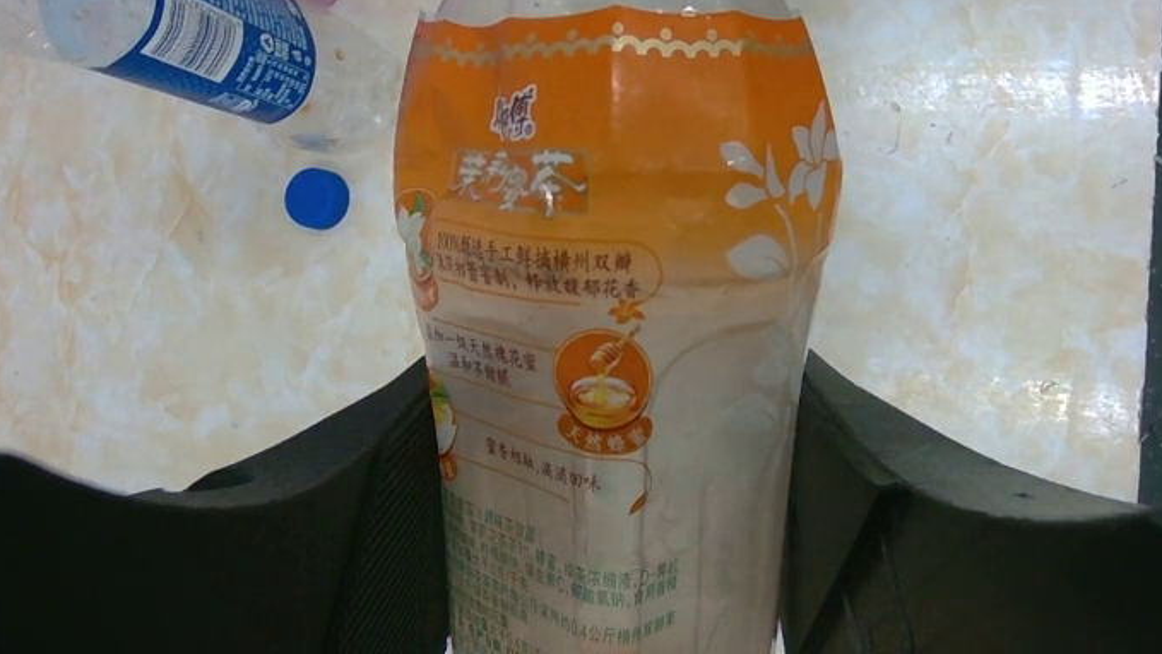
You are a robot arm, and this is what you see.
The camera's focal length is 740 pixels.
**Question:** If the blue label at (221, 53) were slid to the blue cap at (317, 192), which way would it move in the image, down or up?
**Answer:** Down.

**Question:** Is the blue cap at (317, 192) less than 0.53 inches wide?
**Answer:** No.

